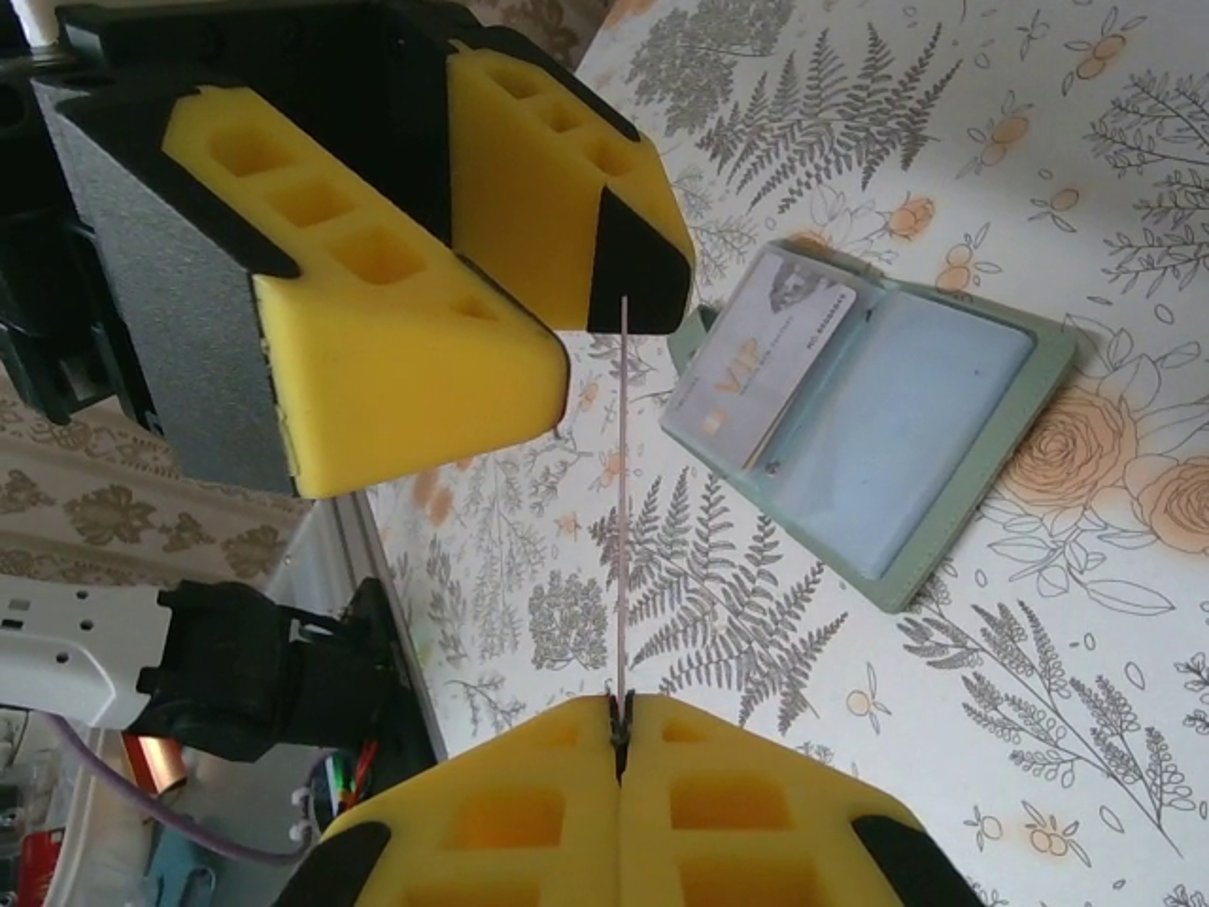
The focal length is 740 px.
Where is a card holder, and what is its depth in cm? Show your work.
Location: (900, 416)
Edges: (763, 507), (922, 289)
Size in the image = sqrt((922 - 763)**2 + (507 - 289)**2) = 270 px
Real size ~ 10.2 cm
Depth = focal length * real size / size in the image = 740 * 10.2 / 270 = 28.0 cm
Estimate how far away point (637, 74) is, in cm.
51.1
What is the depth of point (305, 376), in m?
0.09
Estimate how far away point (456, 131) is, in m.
0.14
